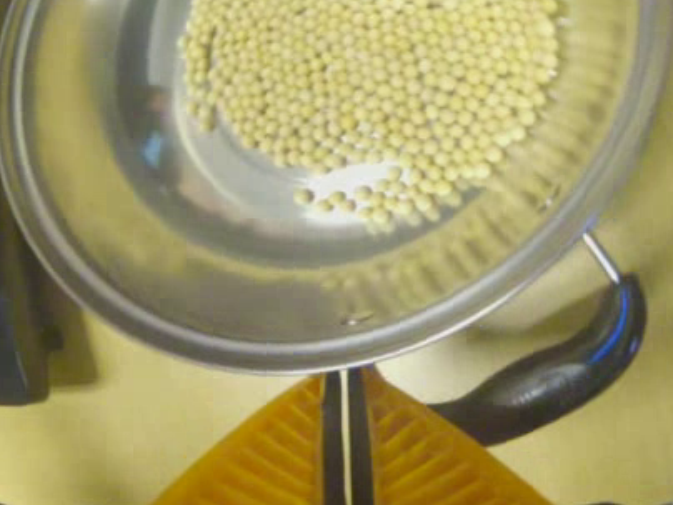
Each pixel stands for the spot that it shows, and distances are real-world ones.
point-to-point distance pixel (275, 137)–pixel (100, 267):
97 millimetres.
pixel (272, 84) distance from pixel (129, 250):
104 millimetres.
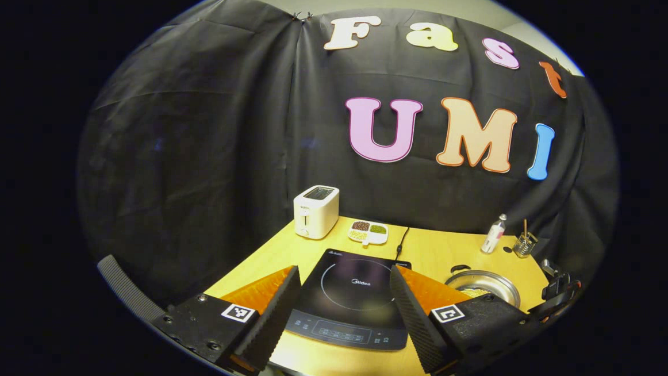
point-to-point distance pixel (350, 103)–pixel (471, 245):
817 millimetres.
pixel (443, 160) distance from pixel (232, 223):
858 millimetres.
